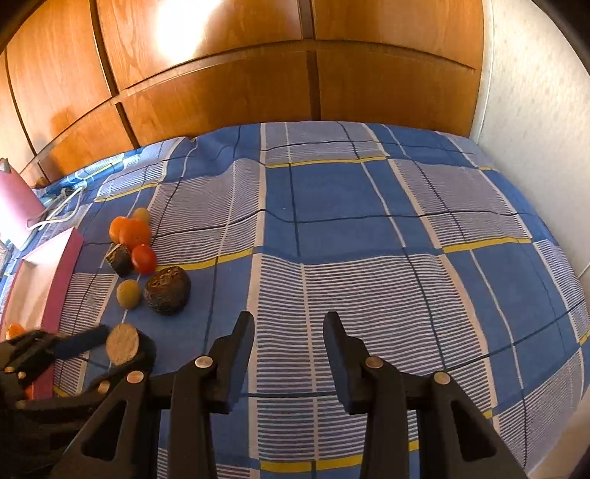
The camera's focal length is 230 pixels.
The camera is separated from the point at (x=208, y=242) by 21.8 centimetres.
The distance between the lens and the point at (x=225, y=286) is 17.8 centimetres.
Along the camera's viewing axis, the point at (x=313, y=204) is 24.4 centimetres out.
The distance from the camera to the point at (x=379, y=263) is 18.7 centimetres.
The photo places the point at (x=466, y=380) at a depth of 10.8 centimetres.
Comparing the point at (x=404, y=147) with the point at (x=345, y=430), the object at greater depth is the point at (x=404, y=147).
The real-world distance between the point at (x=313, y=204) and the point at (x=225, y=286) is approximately 12.4 centimetres.
